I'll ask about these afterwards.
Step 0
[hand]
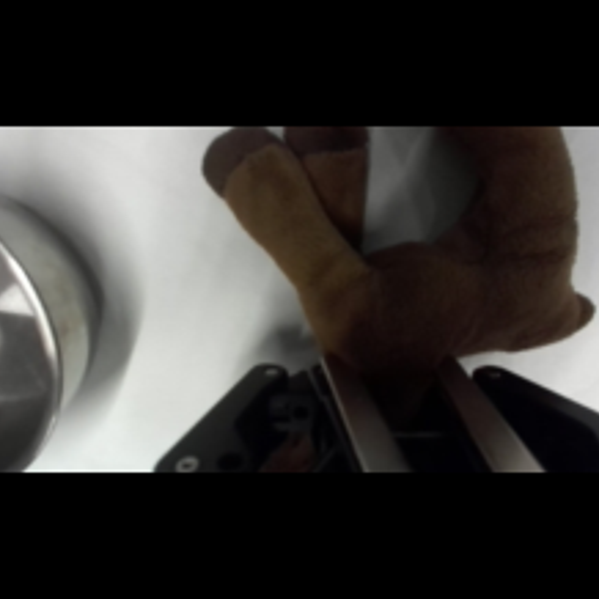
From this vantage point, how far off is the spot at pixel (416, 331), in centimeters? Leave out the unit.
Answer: 10.9
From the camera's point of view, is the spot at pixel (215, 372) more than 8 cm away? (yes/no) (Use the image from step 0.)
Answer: Yes
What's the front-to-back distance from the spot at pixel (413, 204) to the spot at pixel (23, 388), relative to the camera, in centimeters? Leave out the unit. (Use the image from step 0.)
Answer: 2.3
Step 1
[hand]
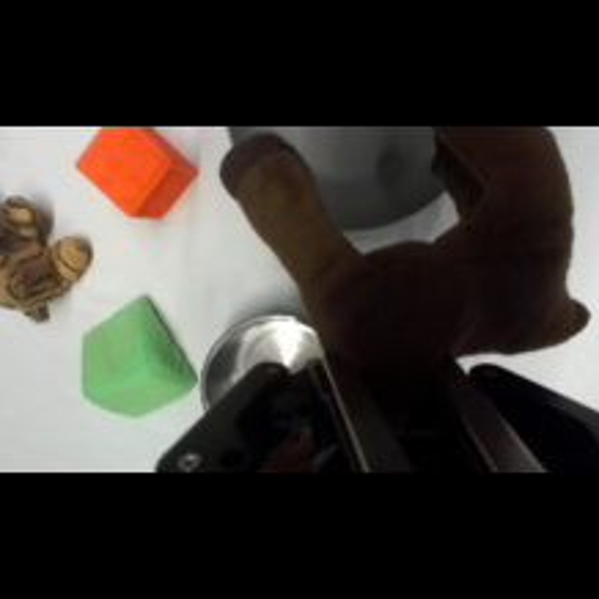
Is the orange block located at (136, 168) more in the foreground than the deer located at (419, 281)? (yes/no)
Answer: No
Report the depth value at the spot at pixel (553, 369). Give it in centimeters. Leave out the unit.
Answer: 30.5
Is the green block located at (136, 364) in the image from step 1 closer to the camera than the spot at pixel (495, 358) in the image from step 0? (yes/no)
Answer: No
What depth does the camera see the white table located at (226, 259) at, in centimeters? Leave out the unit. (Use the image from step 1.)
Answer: 30.5
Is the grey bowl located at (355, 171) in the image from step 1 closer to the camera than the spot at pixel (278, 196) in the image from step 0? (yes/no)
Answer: No
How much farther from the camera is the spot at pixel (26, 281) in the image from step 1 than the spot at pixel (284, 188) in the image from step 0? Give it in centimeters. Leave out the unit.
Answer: 16.6
